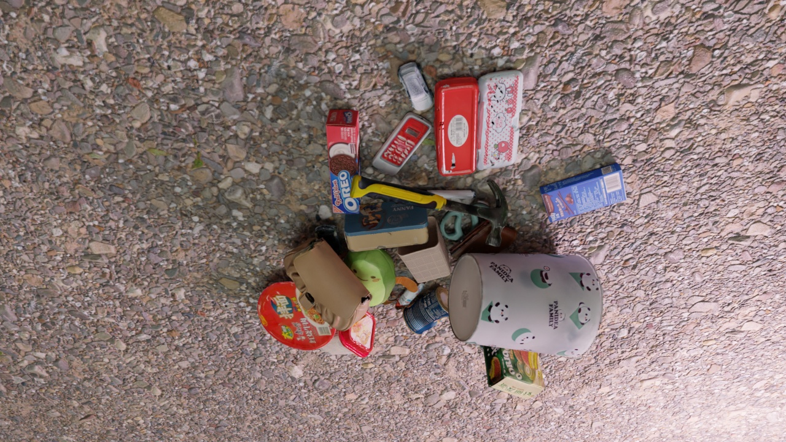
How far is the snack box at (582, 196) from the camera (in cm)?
113.3
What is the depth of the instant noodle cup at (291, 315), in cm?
130.9
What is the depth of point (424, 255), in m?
1.15
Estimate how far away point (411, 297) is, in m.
1.32
